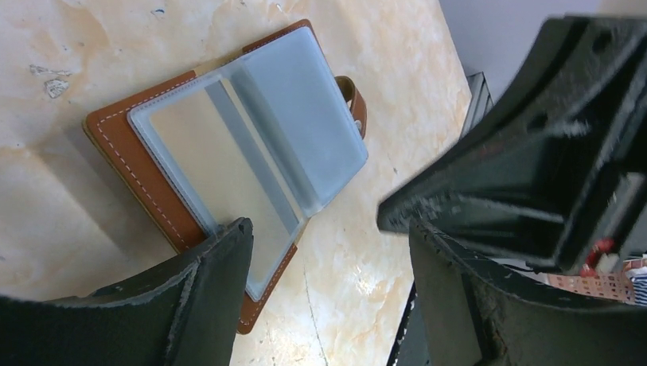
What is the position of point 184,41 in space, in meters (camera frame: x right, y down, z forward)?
(-0.067, -0.068, 0.164)

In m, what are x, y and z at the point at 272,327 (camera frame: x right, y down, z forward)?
(-0.027, 0.077, 0.185)

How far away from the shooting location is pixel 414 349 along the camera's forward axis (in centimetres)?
29.2

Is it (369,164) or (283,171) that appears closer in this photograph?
(283,171)

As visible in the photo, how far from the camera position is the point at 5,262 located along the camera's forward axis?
10.9 centimetres

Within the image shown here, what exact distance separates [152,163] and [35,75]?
0.049 meters

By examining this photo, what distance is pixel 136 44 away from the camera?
0.147 m

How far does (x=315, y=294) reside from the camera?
21.3 cm

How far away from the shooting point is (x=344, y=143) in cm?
21.7

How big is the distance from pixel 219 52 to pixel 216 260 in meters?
0.120

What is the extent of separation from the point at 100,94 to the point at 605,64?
7.27 inches

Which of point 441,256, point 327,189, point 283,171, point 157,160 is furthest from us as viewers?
point 327,189

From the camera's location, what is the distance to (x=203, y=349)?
94mm

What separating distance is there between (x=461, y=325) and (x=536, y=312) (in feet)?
0.118

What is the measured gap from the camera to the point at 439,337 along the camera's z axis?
0.351ft

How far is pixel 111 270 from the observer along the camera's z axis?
130 mm

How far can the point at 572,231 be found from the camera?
14.1cm

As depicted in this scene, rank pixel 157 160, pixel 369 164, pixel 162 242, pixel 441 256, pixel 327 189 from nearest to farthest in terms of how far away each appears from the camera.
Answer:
pixel 441 256, pixel 157 160, pixel 162 242, pixel 327 189, pixel 369 164

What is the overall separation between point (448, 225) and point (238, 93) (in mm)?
118

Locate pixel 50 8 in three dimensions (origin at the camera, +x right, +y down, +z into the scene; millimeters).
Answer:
(-99, -64, 125)

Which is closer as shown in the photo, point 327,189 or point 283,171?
point 283,171

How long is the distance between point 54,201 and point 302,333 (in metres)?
0.140

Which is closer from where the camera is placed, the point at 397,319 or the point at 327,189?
the point at 327,189
